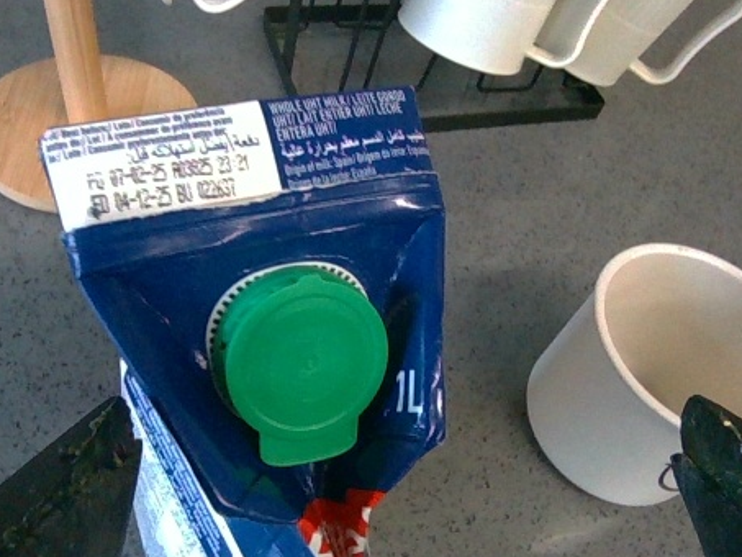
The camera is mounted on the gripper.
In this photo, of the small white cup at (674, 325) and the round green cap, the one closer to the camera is the round green cap.
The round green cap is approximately 3 cm in width.
